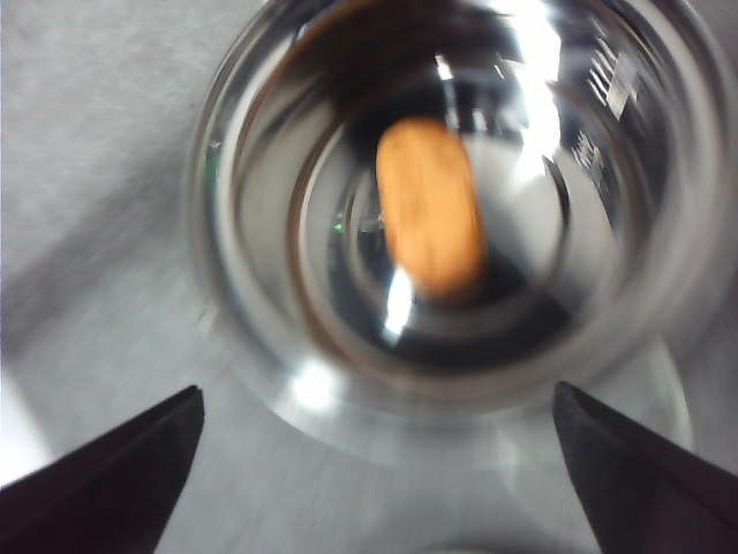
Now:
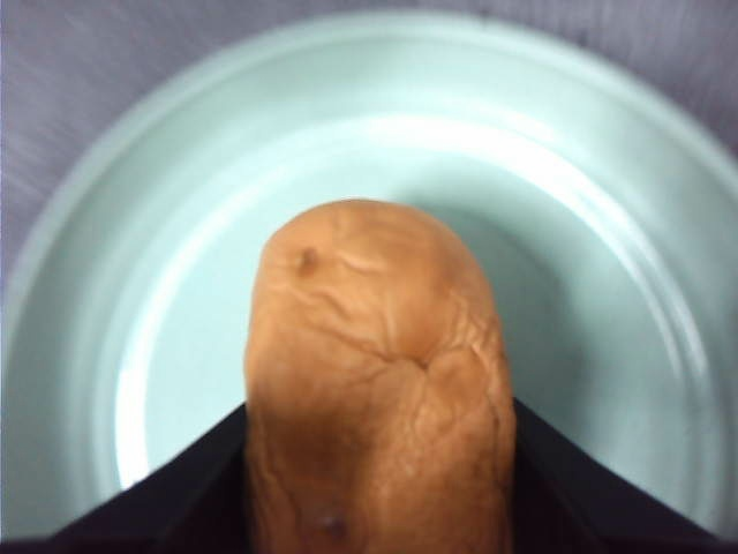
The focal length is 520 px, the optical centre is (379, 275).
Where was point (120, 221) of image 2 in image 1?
out of view
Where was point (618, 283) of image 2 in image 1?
out of view
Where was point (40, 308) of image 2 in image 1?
out of view
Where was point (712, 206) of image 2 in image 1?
out of view
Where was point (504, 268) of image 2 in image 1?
out of view
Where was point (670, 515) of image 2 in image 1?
on the gripper
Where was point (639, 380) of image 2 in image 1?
out of view
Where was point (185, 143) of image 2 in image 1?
out of view
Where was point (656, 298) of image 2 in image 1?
out of view
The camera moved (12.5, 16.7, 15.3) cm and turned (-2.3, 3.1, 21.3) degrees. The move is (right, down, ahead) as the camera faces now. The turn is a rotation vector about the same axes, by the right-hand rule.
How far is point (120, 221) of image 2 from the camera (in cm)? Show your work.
In image 1: out of view, so can't triangulate
Depth ≈ 14.7 cm
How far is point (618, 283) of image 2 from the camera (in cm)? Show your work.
In image 1: out of view, so can't triangulate
Depth ≈ 12.3 cm
